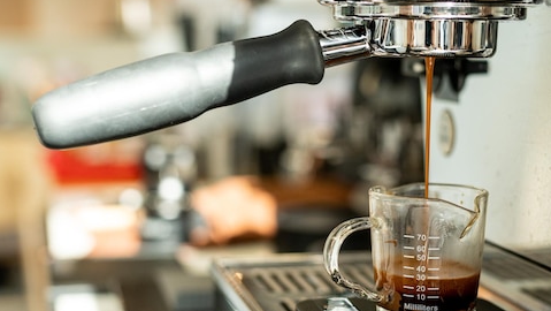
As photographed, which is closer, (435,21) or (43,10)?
(435,21)

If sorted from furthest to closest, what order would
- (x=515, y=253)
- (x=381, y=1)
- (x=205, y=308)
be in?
(x=205, y=308) → (x=515, y=253) → (x=381, y=1)

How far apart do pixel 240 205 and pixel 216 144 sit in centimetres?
103

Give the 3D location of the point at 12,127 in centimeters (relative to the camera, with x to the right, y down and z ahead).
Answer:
(-138, -15, 499)

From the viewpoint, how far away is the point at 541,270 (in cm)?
70

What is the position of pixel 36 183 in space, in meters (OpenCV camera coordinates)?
(-0.86, 0.10, 3.41)

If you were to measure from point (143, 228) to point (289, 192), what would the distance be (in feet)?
2.27

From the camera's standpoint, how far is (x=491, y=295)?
0.79 meters

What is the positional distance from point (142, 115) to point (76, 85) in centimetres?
4

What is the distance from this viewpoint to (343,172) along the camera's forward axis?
254cm

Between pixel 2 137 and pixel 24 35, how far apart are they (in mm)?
1154

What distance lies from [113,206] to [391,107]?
0.79m

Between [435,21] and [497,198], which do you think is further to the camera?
[497,198]

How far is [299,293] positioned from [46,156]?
226 centimetres

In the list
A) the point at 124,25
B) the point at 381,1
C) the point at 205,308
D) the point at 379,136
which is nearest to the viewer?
the point at 381,1

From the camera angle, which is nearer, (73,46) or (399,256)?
(399,256)

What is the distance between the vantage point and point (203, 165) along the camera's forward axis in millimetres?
3097

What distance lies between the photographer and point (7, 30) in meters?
5.54

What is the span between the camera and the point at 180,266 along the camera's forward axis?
1.58 m

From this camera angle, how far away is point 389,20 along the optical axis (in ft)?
1.89

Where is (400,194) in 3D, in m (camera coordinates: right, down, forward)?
(0.09, 0.03, 0.69)

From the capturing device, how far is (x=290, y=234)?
5.62 ft

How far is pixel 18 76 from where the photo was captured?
5.43 metres
